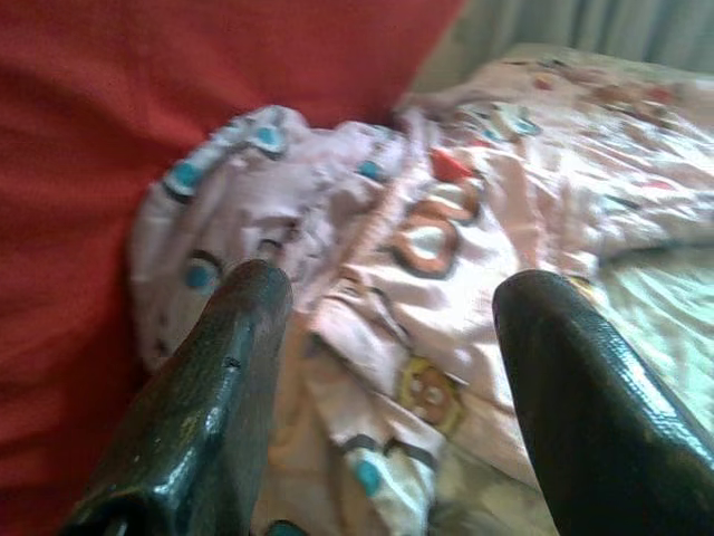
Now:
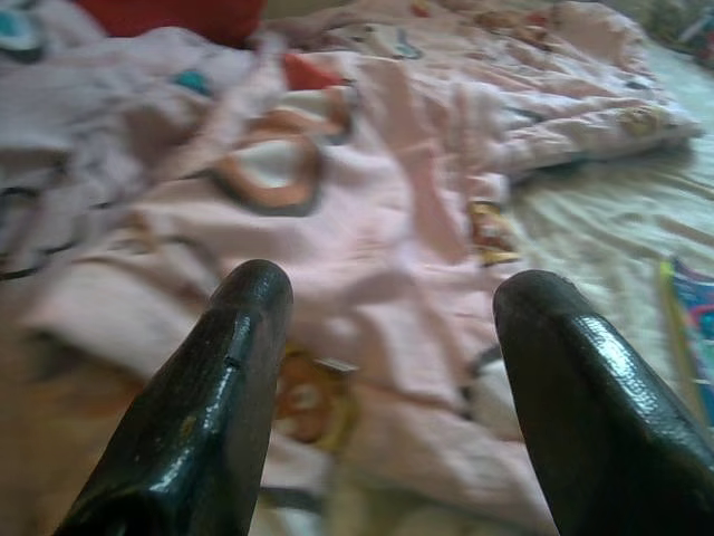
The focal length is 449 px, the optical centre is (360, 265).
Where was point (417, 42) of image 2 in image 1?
[537, 119]
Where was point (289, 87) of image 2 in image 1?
[435, 177]
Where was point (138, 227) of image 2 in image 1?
[353, 280]
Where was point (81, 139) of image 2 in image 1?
[305, 211]
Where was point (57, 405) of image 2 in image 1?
[302, 374]
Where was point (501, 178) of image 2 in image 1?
[592, 257]
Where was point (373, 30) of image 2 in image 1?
[498, 109]
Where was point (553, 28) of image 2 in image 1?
[674, 104]
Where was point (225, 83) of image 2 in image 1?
[392, 173]
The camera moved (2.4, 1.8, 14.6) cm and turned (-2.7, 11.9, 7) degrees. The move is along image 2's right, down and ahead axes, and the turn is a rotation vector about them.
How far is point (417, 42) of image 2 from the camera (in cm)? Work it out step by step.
Match in image 1: (537, 119)
Lens distortion: small
With the camera's turn undone = (537, 119) rotated by (2.7, -11.9, -7) degrees = (419, 89)
Shift in y = 89 - 42 = 47 px
Pixels from centre = 89 - 265 = -176 px
Depth = (focal length × move down - pixels from centre × move ahead) / shift = (449 × 1.8 - (-176) × 14.6) / 47 = (808.2 - (-2569.6)) / 47 = 3377.8 / 47 = 71.9 cm
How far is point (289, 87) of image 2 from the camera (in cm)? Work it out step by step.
Match in image 1: (435, 177)
Lens distortion: small
With the camera's turn undone = (435, 177) rotated by (2.7, -11.9, -7) degrees = (329, 153)
Shift in y = 153 - 87 = 66 px
Pixels from centre = 153 - 265 = -112 px
Depth = (focal length × move down - pixels from centre × move ahead) / shift = (449 × 1.8 - (-112) × 14.6) / 66 = (808.2 - (-1635.2)) / 66 = 2443.4 / 66 = 37.0 cm
